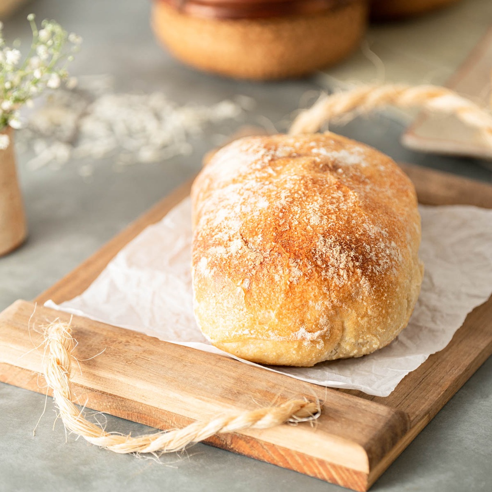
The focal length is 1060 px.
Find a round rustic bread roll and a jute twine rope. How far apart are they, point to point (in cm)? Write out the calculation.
Round rustic bread roll: pixel (303, 249), depth ≈ 61.2 cm
Jute twine rope: pixel (159, 438), depth ≈ 56.8 cm
Gap across the image ≈ 13.0 cm
Depth gap = 61.2 − 56.8 = 4.4 cm
Distance = √(gap across the image² + depth gap²) = √(13.0² + 4.4²) = 13.7 cm
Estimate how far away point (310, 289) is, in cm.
60.3
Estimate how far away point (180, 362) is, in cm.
60.7
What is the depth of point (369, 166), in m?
0.686
